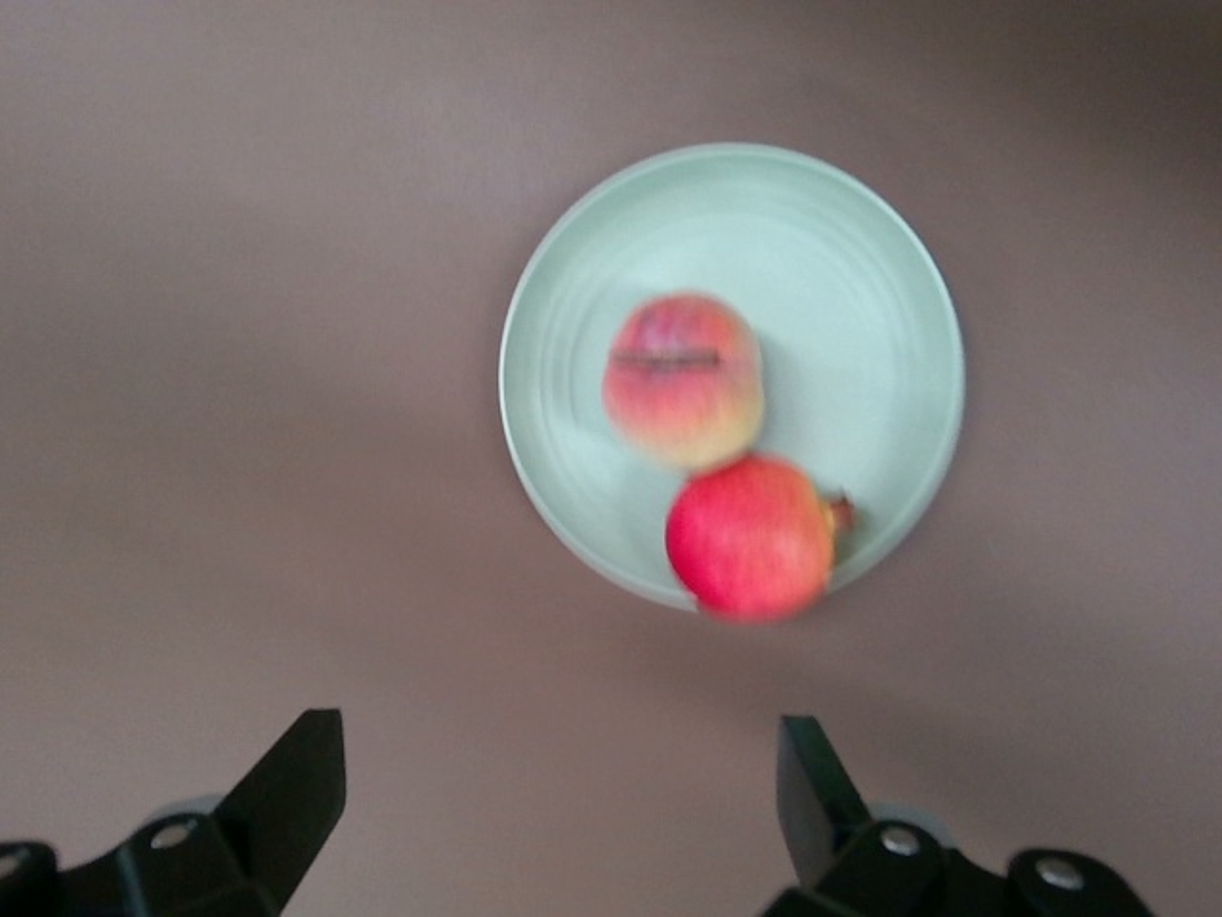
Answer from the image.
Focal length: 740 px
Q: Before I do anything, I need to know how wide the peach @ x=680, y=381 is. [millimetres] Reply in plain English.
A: The peach @ x=680, y=381 is approximately 73 mm in width.
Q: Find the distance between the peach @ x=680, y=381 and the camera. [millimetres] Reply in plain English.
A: The depth of the peach @ x=680, y=381 is 327 mm.
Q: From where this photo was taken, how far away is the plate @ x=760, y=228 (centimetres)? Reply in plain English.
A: The camera sees the plate @ x=760, y=228 at a depth of 37.4 cm.
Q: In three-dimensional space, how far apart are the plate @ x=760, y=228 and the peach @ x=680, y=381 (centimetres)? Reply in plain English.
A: Going straight from the plate @ x=760, y=228 to the peach @ x=680, y=381 covers 10.5 cm.
